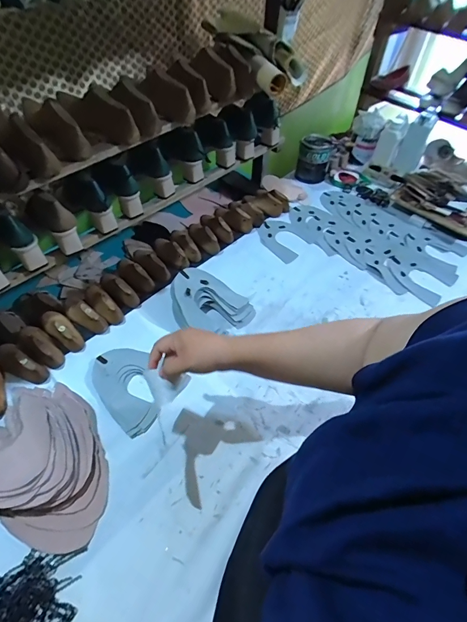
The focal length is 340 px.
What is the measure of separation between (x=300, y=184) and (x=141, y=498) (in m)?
1.04

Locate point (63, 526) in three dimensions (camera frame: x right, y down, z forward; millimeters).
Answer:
(-282, 357, 569)

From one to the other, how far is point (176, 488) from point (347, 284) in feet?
2.11

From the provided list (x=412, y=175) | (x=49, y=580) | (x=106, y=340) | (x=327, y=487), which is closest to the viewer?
(x=327, y=487)

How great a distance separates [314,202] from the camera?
112.0 centimetres

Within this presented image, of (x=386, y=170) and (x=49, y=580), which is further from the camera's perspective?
(x=386, y=170)

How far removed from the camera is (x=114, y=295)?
32.95 inches

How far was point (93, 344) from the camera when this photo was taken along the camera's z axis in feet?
2.56

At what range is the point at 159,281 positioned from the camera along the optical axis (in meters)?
0.89

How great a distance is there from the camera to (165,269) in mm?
875

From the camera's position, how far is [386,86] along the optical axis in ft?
4.41

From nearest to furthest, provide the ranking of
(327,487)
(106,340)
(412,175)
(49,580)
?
(327,487) → (49,580) → (106,340) → (412,175)

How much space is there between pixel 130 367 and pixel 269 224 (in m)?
0.59

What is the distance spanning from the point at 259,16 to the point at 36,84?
2.783 feet

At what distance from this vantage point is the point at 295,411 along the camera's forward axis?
2.314 ft

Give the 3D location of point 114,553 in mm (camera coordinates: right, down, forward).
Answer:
(-192, 391, 554)

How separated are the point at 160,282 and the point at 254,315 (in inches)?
10.19

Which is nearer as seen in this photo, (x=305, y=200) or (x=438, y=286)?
(x=438, y=286)

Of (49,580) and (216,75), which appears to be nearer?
(49,580)

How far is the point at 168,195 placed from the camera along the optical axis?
0.95 m

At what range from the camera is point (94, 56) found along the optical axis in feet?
3.03

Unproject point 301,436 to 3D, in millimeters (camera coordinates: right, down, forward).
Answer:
(133, 244, 667)

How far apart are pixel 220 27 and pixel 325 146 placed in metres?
0.46
